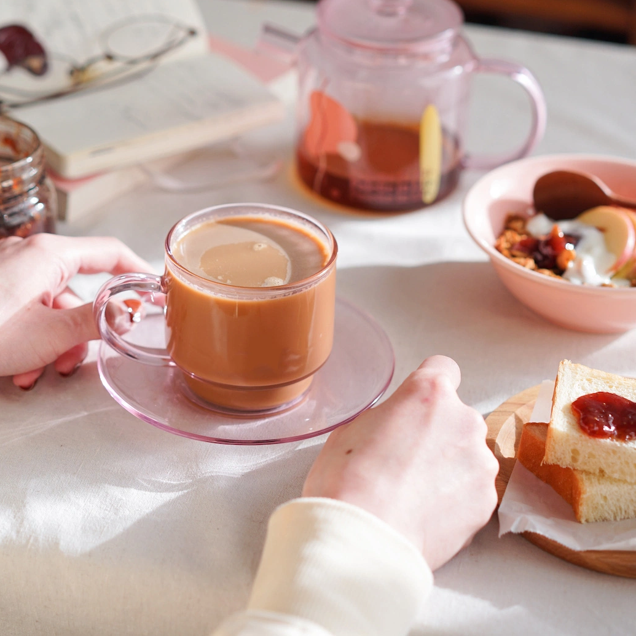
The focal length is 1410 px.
Question: Report the longest visible dimension of the pink glass saucer. Reply in plain English.
Answer: Somewhere around 13.7 cm.

Question: how far is it the pink glass saucer at 295,423 to the open book at 104,55
Reply in plain English.
Answer: The distance is about 33.9 cm.

Question: What's the distance to the pink glass saucer from the camera position? Reply in plain English.
Answer: Depth: 67.4 cm.

